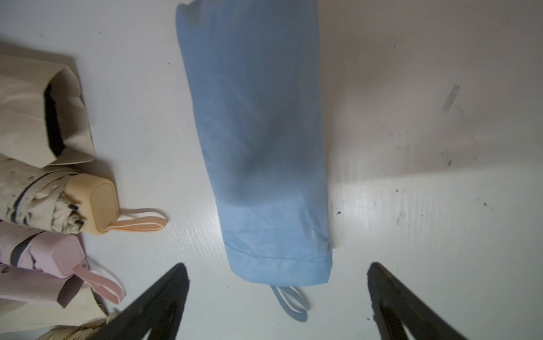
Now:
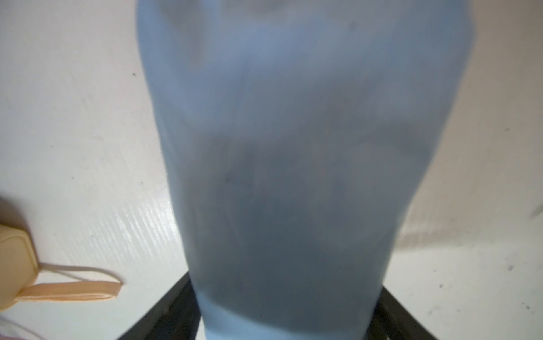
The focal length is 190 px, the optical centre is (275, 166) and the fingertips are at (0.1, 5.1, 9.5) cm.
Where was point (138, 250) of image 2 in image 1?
[178, 192]
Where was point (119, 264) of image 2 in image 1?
[166, 204]
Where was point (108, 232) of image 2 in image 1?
[160, 178]
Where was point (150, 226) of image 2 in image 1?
[186, 171]
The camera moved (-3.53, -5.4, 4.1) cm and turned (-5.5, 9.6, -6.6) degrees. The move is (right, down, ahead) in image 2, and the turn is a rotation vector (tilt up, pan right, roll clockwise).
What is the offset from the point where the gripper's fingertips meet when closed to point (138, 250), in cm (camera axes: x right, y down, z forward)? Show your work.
Same point in image 1: (178, 192)
Lens distortion: small
Corrected for the turn = (178, 192) rotated by (5.5, -9.6, 6.6) degrees = (133, 161)
Parallax in y = 161 − 250 = -89 px
Pixels from centre = 161 − 166 = -5 px
Depth = (focal length × move down − pixels from centre × move ahead) ÷ parallax = (190 × (-5.4) − (-5) × 4.1) ÷ (-89) = (-1026 − (-20.5)) ÷ (-89) = -1005.5 ÷ (-89) = 11.3 cm
Right of the camera ≈ -8.2 cm
Down from the camera ≈ 4.7 cm
From the fingertips = (right, down, depth) − fingertips = (-8.2, 4.7, 11.3) − (0.1, 5.1, 9.5) = (-8.3, -0.4, 1.8) cm
Between the fingers? no
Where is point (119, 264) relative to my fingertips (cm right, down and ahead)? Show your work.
Same point in image 1: (166, 204)
Lens distortion: small
Corrected for the turn = (166, 204) rotated by (5.5, -9.6, 6.6) degrees = (117, 173)
Parallax in y = 173 − 264 = -91 px
Pixels from centre = 173 − 166 = 7 px
Depth = (focal length × move down − pixels from centre × move ahead) ÷ parallax = (190 × (-5.4) − 7 × 4.1) ÷ (-91) = (-1026 − 28.7) ÷ (-91) = -1054.7 ÷ (-91) = 11.6 cm
Right of the camera ≈ -9.6 cm
Down from the camera ≈ 5.6 cm
From the fingertips = (right, down, depth) − fingertips = (-9.6, 5.6, 11.6) − (0.1, 5.1, 9.5) = (-9.7, 0.5, 2.1) cm
Between the fingers? no
